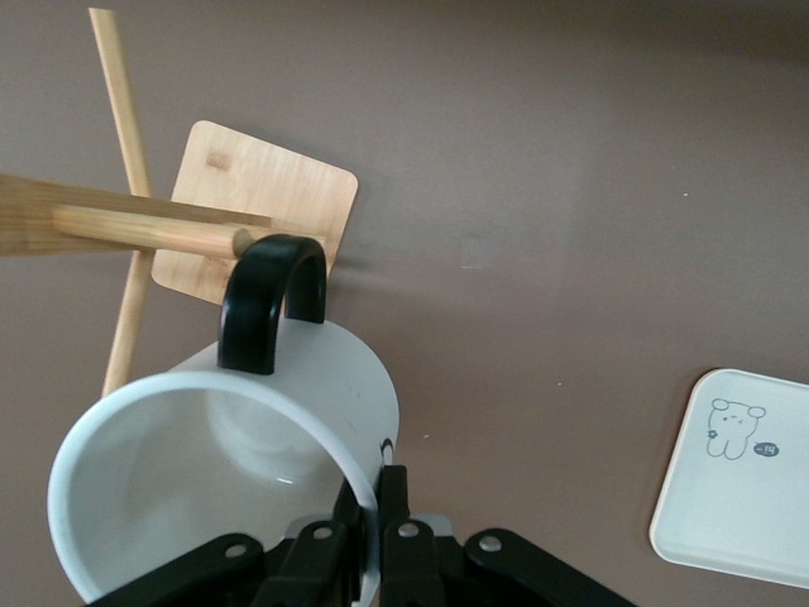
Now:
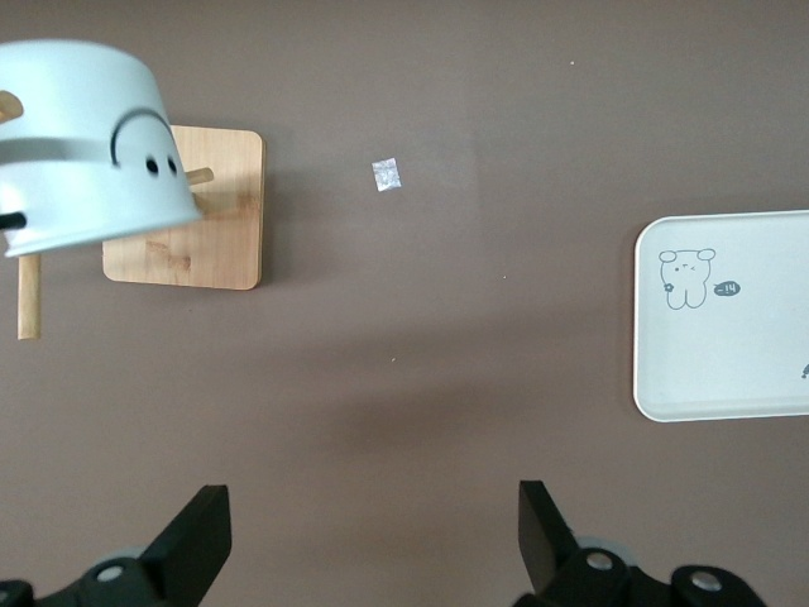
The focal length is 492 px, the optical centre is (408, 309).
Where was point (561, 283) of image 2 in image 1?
[612, 404]
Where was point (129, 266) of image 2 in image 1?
[180, 274]
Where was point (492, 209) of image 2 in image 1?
[567, 314]
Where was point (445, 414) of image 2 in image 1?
[463, 501]
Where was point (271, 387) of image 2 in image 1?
hidden
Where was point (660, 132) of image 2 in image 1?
[748, 283]
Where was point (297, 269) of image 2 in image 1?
[355, 322]
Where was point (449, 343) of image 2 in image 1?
[487, 434]
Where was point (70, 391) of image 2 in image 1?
[78, 383]
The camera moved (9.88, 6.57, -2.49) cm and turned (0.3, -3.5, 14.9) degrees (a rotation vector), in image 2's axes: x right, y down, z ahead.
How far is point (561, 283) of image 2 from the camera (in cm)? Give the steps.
In image 1: (612, 404)
Lens distortion: small
With the camera's turn undone = (612, 404) rotated by (-0.3, 3.5, -14.9) degrees = (667, 348)
Shift in x = 667 - 561 = 106 px
Pixels from centre = 667 - 408 = 259 px
Depth = (focal length × move right - pixels from centre × move ahead) / shift = (492 × 9.88 - 259 × (-2.49)) / 106 = (4860.96 - (-644.91)) / 106 = 5505.87 / 106 = 51.9 cm
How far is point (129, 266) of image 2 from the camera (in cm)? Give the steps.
In image 1: (180, 274)
Lens distortion: small
With the camera's turn undone = (180, 274) rotated by (-0.3, 3.5, -14.9) degrees = (214, 332)
Shift in x = 214 - 129 = 85 px
Pixels from centre = 214 - 408 = -194 px
Depth = (focal length × move right - pixels from centre × move ahead) / shift = (492 × 9.88 - (-194) × (-2.49)) / 85 = (4860.96 - 483.06) / 85 = 4377.9 / 85 = 51.5 cm
